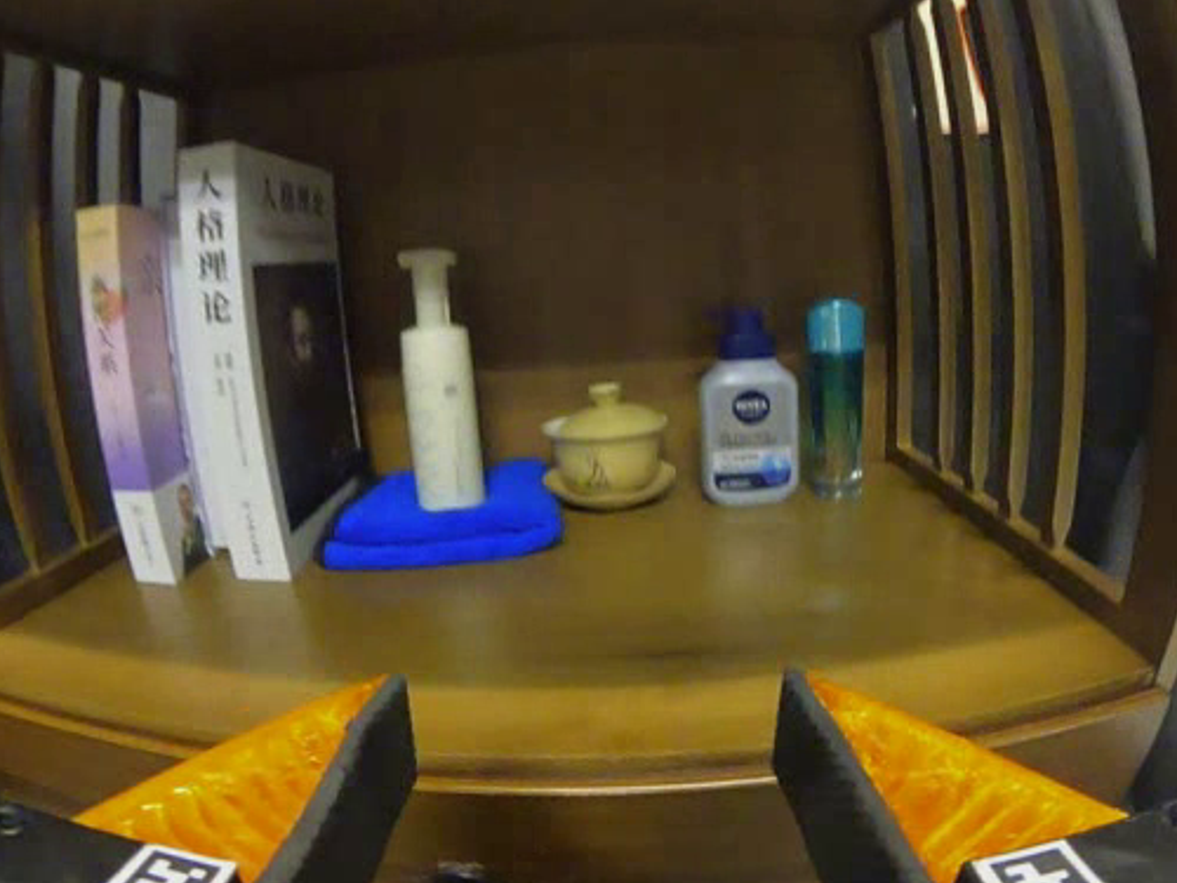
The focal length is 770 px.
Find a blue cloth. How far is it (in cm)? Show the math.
Location: (384, 538)
Endpoints: (329, 528), (556, 503)
Span in pixels = √((556 − 329)² + (528 − 503)²) = 228 px
True span ≈ 13.1 cm
Distance = focal length × true span ÷ span in pixels = 770 × 13.1 ÷ 228 = 44.2 cm
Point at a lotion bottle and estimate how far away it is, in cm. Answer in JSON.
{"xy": [436, 349], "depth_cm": 45.7}
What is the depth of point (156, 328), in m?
0.378
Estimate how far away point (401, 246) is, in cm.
54.8
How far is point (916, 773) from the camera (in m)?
0.100
